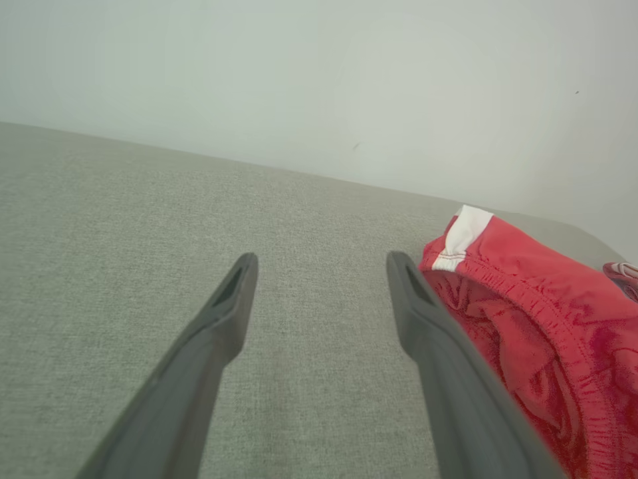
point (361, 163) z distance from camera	23.3 in
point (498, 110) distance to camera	22.8 in
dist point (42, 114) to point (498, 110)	28.8 in
